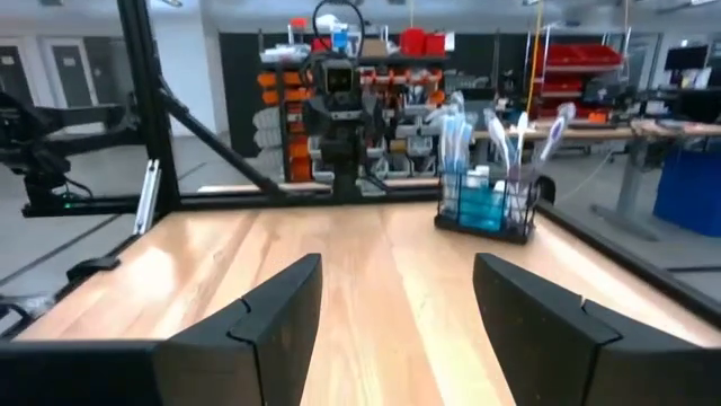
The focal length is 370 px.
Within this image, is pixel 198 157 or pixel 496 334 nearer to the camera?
pixel 496 334

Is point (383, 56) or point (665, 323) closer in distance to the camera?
point (665, 323)

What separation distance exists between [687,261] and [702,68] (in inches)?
138.40

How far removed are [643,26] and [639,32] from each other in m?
0.083

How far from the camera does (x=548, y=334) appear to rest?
0.070m

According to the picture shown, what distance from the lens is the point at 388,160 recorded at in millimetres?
2567

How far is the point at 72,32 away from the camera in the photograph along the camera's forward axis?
4338 mm

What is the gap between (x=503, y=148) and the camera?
0.538 meters

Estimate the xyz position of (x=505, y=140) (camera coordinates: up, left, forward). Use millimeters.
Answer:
(94, -212, 534)

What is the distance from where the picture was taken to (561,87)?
16.092ft

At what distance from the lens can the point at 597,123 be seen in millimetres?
2539

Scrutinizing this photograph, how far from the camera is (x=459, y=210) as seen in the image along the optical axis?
604 millimetres

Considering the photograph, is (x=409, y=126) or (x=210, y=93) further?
(x=210, y=93)

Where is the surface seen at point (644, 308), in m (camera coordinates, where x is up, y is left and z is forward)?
(-0.117, -0.316, 0.399)

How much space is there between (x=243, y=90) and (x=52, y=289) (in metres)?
3.978

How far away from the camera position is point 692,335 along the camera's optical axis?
356mm

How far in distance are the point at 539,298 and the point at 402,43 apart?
264.5 centimetres
